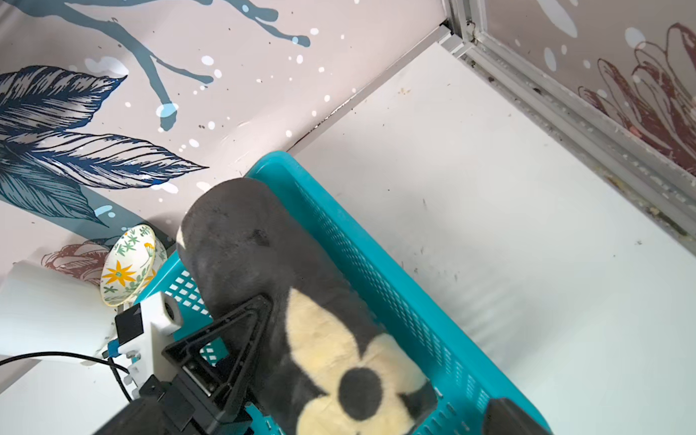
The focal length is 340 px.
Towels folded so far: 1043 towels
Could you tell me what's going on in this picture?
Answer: A black gripper is at a rolled, plush-looking dark grey item with a cream flower on it, in a turquoise plastic basket on a white surface.
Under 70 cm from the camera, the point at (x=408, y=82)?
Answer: Yes.
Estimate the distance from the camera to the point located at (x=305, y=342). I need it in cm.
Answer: 23.8 cm.
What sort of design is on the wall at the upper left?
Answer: It has dark blue leaves and blue branches on a pale pinkish background with white spots.
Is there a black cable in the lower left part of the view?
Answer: Yes, there is.
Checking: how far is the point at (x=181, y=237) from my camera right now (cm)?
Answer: 30.1 cm.
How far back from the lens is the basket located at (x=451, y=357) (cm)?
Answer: 23.9 cm.
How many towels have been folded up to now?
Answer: So far, 1043 towels have been folded.
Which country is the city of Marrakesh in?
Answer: Marrakesh is in Morocco.
